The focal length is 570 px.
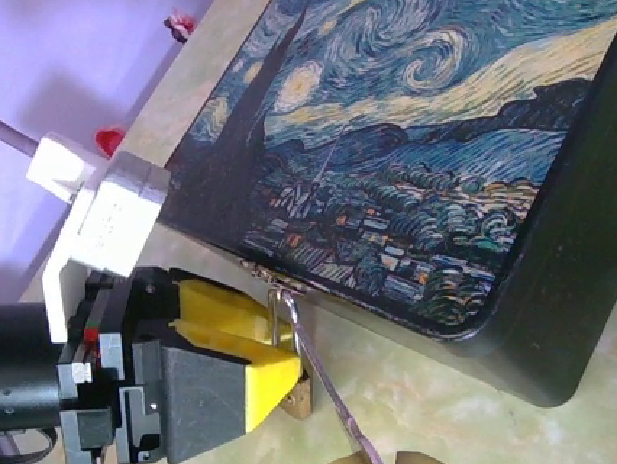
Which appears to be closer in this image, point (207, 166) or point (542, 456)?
point (542, 456)

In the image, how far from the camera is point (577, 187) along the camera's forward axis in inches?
6.73

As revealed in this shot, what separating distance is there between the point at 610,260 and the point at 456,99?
0.274ft

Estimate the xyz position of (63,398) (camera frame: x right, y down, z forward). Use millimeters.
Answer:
(-95, 65, 227)

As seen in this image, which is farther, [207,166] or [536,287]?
[207,166]

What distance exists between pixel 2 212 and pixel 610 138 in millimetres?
682

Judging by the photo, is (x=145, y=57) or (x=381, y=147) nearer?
(x=381, y=147)

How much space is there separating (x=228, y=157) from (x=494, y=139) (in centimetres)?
15.7

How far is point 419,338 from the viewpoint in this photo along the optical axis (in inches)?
7.21

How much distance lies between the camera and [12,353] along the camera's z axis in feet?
0.79

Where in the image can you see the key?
(346, 418)

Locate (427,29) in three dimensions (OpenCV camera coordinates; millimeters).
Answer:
(51, -86, 242)

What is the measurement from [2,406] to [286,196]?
0.14m

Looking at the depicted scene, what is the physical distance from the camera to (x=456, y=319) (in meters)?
0.16

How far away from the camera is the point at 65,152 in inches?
8.82

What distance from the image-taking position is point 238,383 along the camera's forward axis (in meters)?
0.24

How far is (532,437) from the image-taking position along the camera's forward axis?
21.2 cm

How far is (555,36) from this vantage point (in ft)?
0.63
